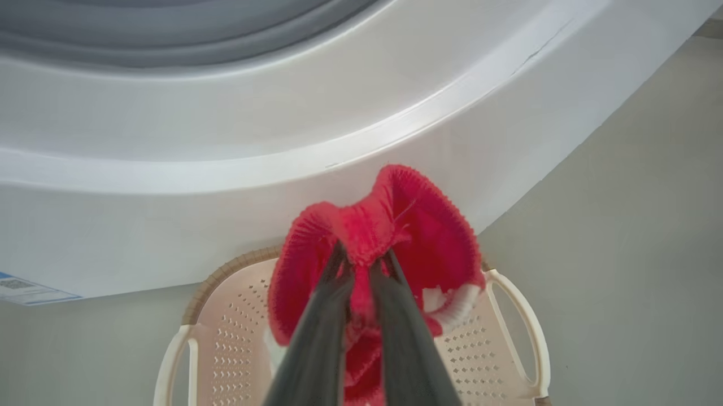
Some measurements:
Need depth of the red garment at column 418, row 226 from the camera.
11.7 cm
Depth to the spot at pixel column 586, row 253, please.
46.5 cm
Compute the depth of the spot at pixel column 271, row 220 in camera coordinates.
23.2 cm
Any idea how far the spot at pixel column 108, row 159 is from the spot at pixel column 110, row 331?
29.3 cm
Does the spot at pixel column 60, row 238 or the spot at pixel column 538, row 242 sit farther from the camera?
the spot at pixel column 538, row 242
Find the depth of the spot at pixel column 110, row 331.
32.2 cm
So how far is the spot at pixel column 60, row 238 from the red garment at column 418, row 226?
26.1 cm
